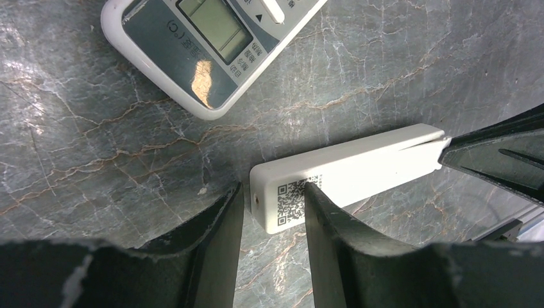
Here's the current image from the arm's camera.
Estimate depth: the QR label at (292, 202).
14.8 cm

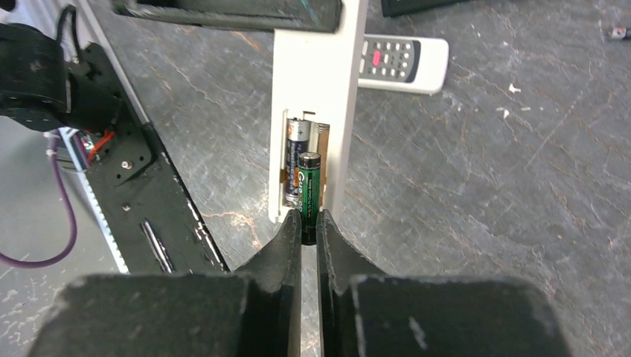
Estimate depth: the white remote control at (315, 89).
13.8 cm

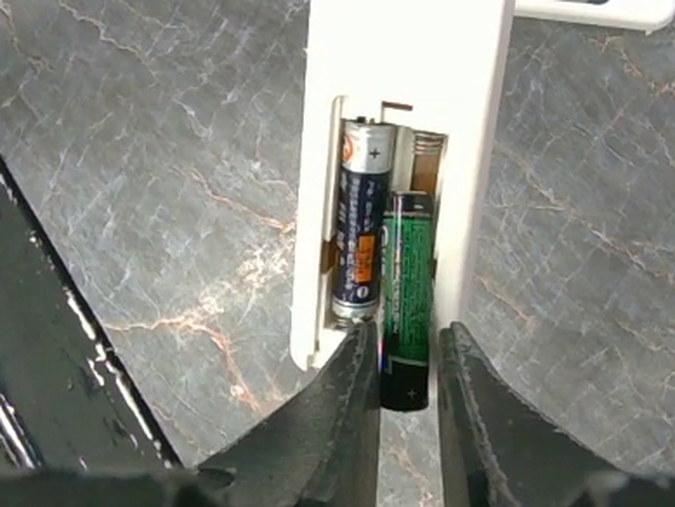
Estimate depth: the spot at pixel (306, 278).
15.8 cm

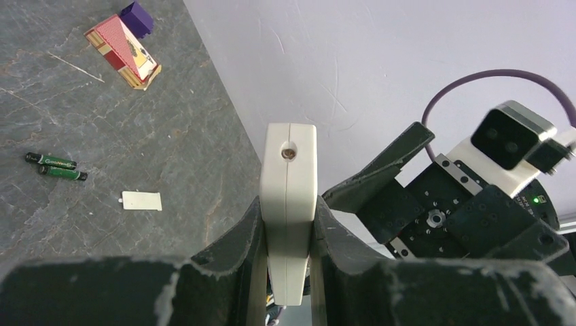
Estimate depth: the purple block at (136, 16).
45.9 cm

